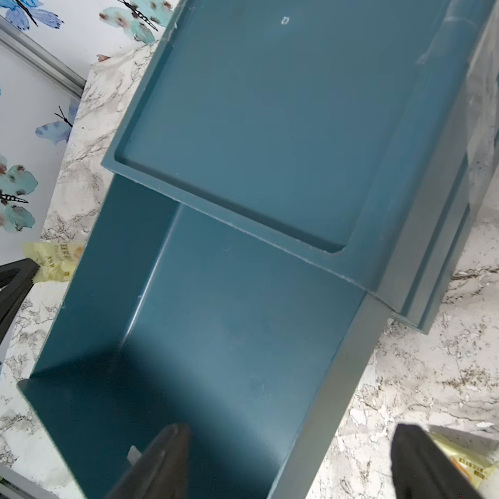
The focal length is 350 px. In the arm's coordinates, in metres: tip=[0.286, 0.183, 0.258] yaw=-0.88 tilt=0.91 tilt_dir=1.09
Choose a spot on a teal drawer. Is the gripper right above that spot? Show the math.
Teal drawer: pixel (212, 318)
Spot straight below the gripper: (410, 410)
Error right in the picture ≈ -0.102 m
Error up in the picture ≈ 0.056 m
Picture right, in the arm's axes = (cos(yaw), sin(yaw)) = (cos(-0.88), sin(-0.88)) = (0.637, -0.771)
Picture up, in the arm's axes = (-sin(yaw), cos(yaw)) = (0.771, 0.637)
Move = error right · picture right + error up · picture up = -0.102 · (0.637, -0.771) + 0.056 · (0.771, 0.637) = (-0.022, 0.114) m
Target = tip + move = (0.286, 0.183) + (-0.022, 0.114) = (0.264, 0.297) m
Distance to move = √((-0.022)² + 0.114²) = 0.116 m
Lined up (within 0.02 m)? 0.116 ≥ 0.02, so no
